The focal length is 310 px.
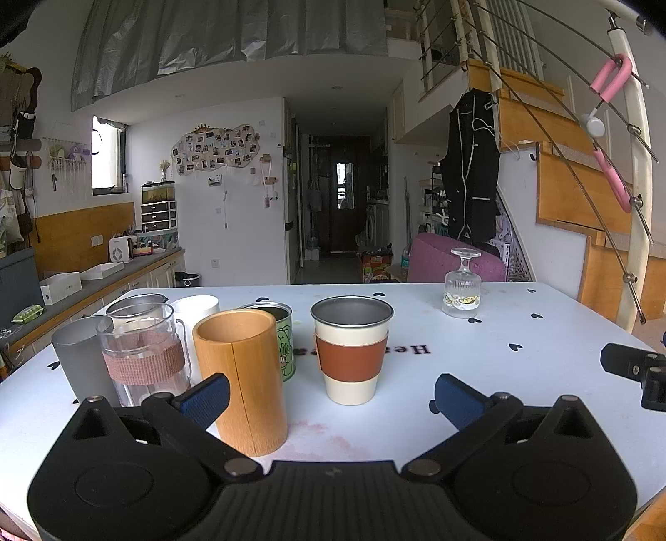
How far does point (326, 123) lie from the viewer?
348.0 cm

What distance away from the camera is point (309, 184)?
4.37 meters

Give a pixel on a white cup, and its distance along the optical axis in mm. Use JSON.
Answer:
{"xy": [196, 308], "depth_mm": 336}

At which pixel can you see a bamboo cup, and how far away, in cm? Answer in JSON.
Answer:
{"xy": [242, 379], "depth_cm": 22.2}

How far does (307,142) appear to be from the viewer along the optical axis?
4.10m

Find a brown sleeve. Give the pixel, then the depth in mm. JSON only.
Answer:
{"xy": [352, 350], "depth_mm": 291}

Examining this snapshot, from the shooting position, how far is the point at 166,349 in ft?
0.75

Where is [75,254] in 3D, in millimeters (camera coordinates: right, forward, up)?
(-2052, 1841, 393)

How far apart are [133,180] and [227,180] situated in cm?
107.8

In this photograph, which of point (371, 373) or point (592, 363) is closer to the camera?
point (371, 373)

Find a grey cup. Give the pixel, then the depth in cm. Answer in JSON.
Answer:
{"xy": [81, 358], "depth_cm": 22.3}

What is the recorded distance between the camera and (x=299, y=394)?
1.130 ft

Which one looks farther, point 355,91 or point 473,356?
point 355,91

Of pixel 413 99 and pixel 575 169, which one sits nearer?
pixel 575 169

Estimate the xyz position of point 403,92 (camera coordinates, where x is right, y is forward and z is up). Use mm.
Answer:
(549, 1959, 1628)

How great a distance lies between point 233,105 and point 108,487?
314.0cm

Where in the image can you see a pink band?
(144, 359)

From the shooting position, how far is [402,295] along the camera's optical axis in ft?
2.19

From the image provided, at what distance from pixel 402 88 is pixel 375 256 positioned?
162.6cm

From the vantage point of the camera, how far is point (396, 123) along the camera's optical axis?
237.2 cm

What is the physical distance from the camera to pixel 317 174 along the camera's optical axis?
444.8 cm

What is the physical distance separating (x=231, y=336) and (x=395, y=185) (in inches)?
107.83

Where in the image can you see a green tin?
(283,333)
